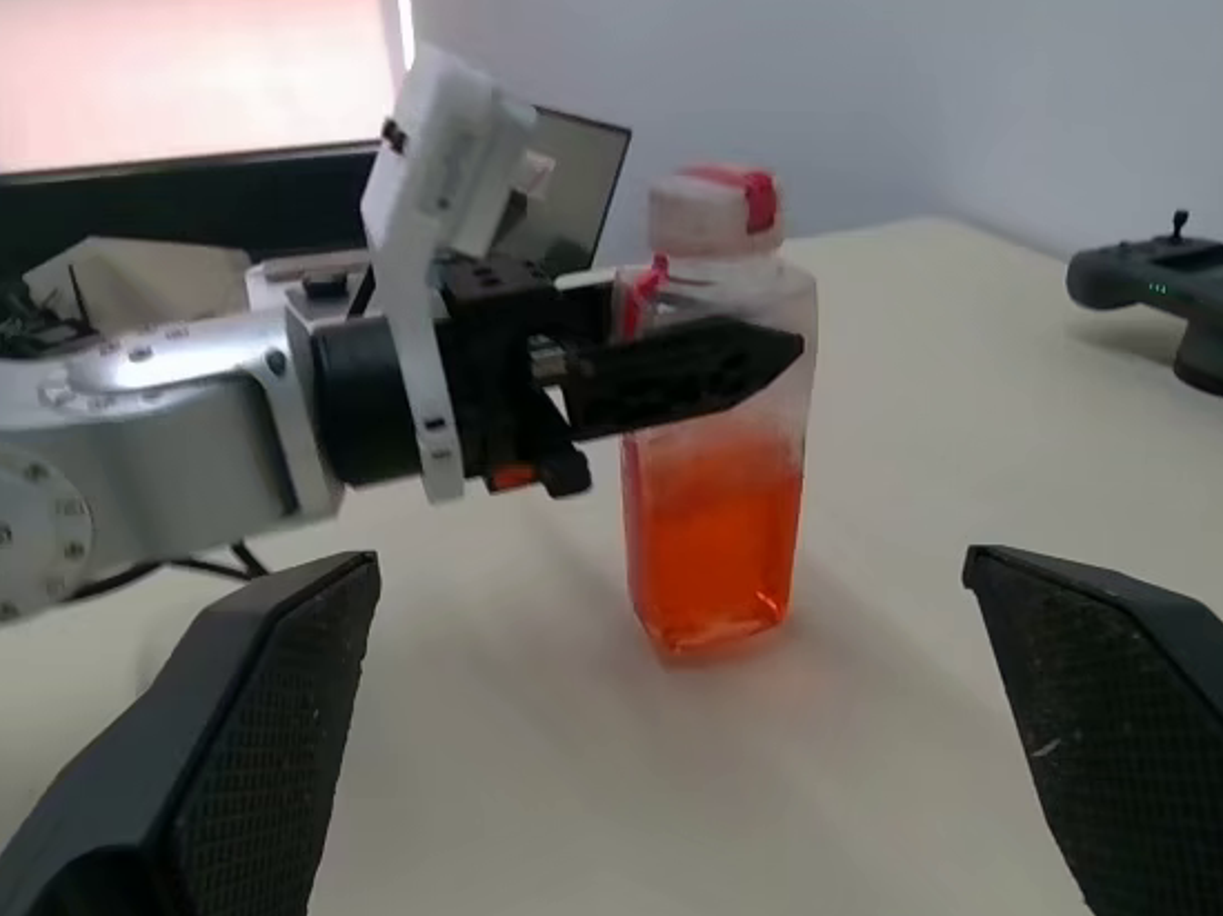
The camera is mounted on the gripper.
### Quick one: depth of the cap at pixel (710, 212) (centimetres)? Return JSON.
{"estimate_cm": 25.2}

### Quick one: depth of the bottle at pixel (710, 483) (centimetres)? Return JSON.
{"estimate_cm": 29.0}

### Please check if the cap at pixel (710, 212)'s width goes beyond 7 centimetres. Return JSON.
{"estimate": false}

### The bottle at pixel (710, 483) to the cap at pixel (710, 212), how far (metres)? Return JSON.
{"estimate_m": 0.087}

